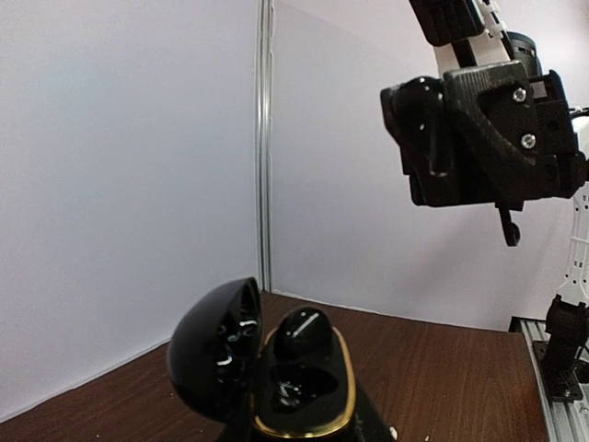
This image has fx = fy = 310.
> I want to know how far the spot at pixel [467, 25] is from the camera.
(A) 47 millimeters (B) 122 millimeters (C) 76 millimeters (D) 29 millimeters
B
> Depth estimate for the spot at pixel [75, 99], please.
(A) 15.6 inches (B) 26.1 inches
A
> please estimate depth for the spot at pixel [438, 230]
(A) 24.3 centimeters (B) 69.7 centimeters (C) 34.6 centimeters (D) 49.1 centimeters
B
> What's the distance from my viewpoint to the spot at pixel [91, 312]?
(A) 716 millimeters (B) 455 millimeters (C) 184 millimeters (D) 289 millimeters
B
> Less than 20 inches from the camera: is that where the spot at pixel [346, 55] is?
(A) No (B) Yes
A
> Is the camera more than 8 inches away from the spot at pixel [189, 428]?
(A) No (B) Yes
B
